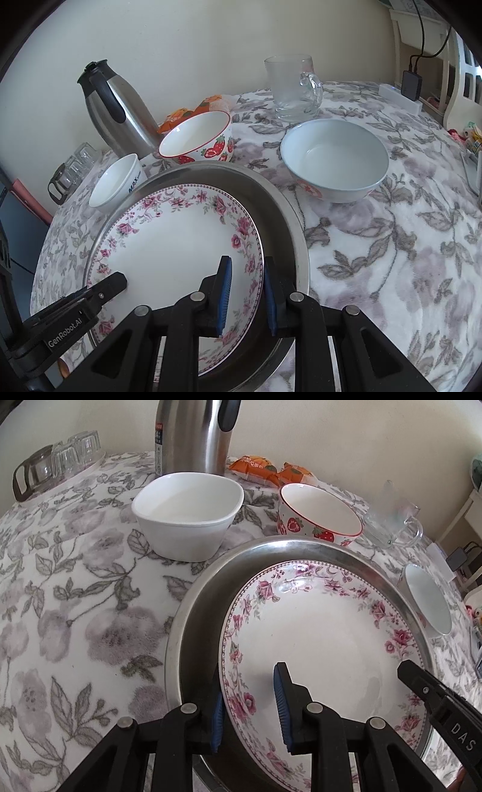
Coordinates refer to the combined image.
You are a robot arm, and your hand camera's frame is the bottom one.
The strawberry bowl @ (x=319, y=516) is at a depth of 11.2 inches.
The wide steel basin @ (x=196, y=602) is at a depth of 4.9 inches.
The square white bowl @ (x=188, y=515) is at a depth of 10.3 inches.
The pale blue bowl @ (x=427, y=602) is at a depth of 9.0 inches.
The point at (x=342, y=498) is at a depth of 16.2 inches.
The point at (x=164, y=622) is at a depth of 7.0 inches.
